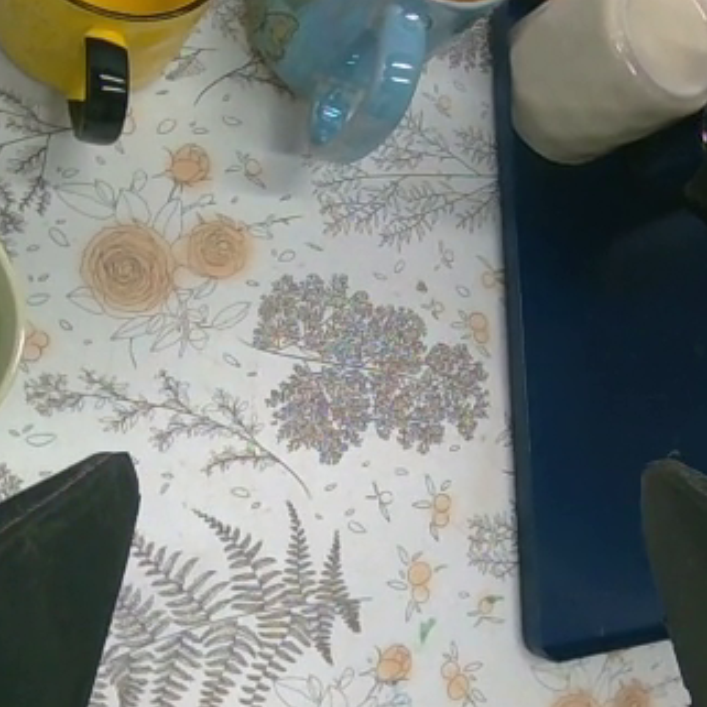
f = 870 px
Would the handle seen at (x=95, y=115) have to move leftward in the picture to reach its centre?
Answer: no
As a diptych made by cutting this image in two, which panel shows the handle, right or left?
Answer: left
